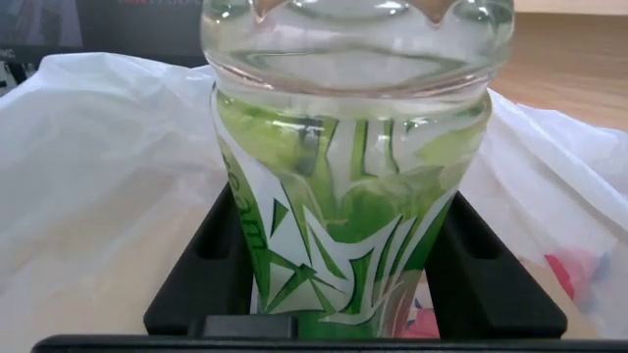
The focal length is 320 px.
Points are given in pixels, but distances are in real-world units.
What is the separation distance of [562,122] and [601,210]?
45 mm

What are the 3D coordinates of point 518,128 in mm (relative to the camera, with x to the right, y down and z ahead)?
(101, -22, 156)

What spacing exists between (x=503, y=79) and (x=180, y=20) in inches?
12.42

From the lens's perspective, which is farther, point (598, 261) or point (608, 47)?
point (608, 47)

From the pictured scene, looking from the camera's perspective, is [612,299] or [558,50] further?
[558,50]

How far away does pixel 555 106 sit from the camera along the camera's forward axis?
12.50 inches

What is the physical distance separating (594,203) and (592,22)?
8.38 inches

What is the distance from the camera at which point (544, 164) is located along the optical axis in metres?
0.15

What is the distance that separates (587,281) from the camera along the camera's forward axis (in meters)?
0.16

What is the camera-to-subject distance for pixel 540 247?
0.558 feet

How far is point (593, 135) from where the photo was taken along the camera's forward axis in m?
0.15

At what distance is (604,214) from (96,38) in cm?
39.1

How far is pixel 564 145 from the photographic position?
0.494ft

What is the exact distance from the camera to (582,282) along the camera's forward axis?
160 mm

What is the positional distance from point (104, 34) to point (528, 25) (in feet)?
1.26

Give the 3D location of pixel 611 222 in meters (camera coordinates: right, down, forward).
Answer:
(0.140, 0.022, 0.149)

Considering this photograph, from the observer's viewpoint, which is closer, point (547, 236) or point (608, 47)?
point (547, 236)

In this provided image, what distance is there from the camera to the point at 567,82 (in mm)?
302

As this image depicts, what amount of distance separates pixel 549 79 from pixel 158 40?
0.37 metres

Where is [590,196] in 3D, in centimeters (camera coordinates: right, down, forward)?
(13.2, 1.0, 15.1)

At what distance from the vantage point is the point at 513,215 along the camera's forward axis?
168 mm
